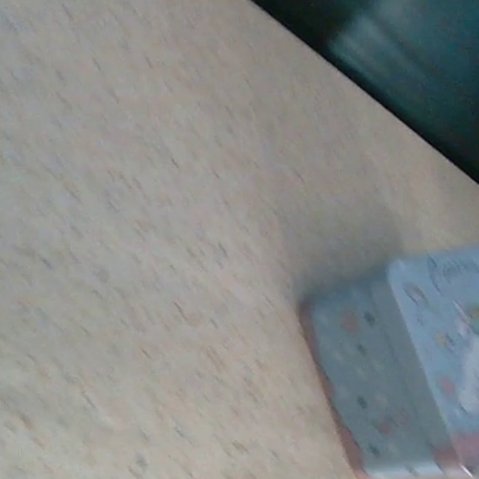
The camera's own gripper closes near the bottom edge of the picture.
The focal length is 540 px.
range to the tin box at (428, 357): 31.0 cm.
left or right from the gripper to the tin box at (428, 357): Right.
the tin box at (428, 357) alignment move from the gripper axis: Right by 11.1 cm / down by 11.1 cm.
